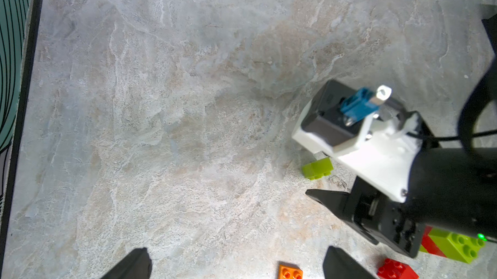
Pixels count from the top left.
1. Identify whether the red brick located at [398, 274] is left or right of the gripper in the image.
Right
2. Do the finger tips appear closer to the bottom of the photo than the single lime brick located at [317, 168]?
Yes
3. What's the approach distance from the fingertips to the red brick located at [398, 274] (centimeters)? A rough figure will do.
9 cm
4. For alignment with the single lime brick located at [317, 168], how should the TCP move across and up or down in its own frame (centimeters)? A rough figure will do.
12 cm right, 6 cm down
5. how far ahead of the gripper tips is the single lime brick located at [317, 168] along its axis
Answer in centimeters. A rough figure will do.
17 cm
